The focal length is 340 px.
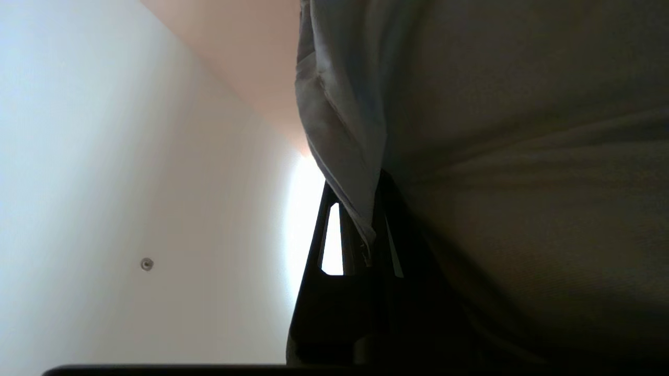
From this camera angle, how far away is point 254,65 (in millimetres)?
1736

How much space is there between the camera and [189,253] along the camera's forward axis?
142.2 centimetres

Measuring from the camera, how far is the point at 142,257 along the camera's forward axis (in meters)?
1.24

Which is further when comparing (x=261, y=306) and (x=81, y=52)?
(x=261, y=306)

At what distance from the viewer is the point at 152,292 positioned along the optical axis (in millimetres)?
1251

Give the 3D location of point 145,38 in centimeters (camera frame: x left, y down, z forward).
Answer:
(80.5, -63.6, 141.2)

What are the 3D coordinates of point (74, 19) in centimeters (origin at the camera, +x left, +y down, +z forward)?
(92.0, -59.9, 117.8)

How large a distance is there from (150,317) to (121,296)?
0.14 m

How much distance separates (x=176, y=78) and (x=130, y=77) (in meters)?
0.22

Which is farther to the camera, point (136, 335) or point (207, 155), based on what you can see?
point (207, 155)

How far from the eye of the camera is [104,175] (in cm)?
117.5

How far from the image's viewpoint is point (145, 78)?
138.3 cm

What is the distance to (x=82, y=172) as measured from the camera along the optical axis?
1117 millimetres

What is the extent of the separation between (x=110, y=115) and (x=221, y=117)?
0.57m

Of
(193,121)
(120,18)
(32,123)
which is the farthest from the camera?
(193,121)

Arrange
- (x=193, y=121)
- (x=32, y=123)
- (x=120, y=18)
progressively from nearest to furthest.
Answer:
(x=32, y=123) < (x=120, y=18) < (x=193, y=121)

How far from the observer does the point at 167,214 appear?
4.481ft

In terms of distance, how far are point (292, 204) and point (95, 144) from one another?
3.815 ft

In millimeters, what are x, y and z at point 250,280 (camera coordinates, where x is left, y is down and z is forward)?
(432, 459, 1705)

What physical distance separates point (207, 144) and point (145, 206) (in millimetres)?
446

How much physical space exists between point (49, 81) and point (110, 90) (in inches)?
7.39

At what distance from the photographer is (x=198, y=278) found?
1.44m

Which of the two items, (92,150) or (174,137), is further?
(174,137)
